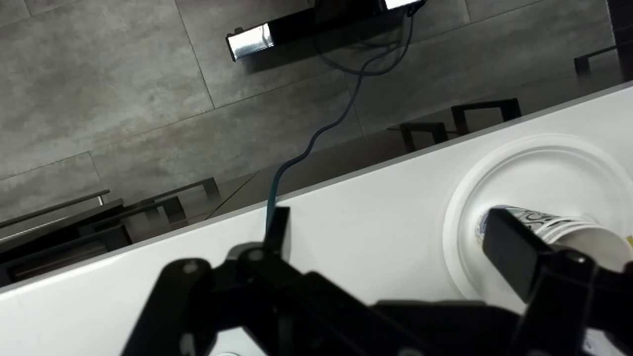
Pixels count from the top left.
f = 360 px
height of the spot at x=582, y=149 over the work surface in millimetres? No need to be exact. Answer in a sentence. It's 18 millimeters up.
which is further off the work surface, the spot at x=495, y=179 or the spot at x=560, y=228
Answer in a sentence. It's the spot at x=560, y=228.
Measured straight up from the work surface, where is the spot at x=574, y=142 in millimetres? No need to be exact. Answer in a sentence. It's 17 millimeters up.
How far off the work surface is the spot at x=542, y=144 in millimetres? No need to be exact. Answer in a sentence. It's 18 millimeters up.
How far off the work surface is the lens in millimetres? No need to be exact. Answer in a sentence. The camera is at 410 millimeters.
